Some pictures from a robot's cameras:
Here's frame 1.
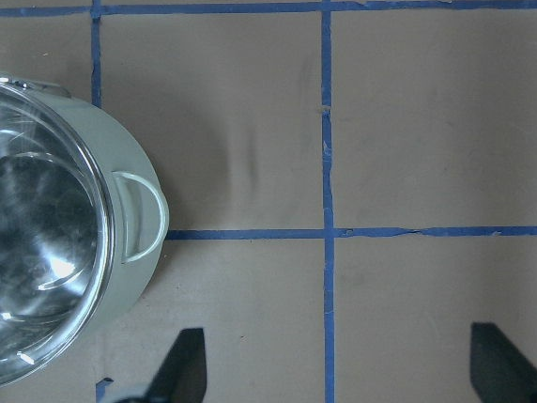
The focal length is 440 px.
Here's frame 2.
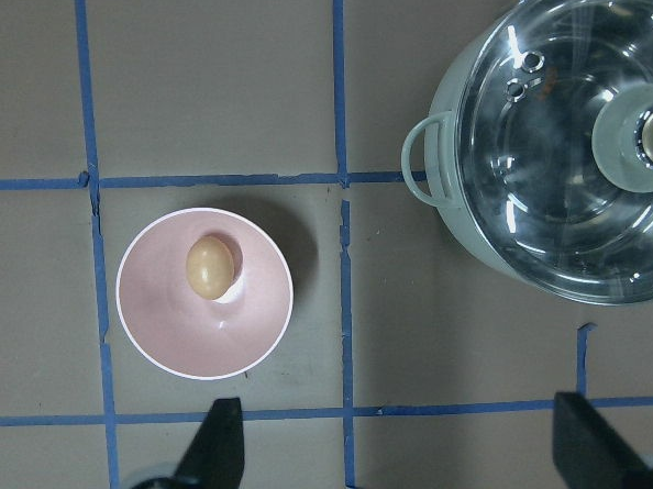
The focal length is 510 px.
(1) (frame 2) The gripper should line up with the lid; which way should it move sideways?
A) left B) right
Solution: B
